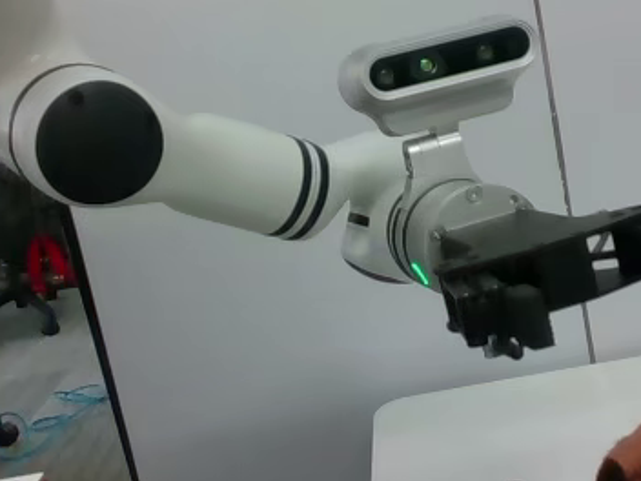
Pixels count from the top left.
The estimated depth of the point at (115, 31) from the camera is 85.9cm.
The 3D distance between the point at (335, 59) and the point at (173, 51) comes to 12.5cm.
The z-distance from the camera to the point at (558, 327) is 89.6cm.
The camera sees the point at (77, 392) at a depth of 334.9cm.
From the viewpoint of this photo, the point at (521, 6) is 83.4cm away.
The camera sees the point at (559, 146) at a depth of 85.9cm.
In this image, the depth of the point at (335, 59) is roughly 85.2cm.
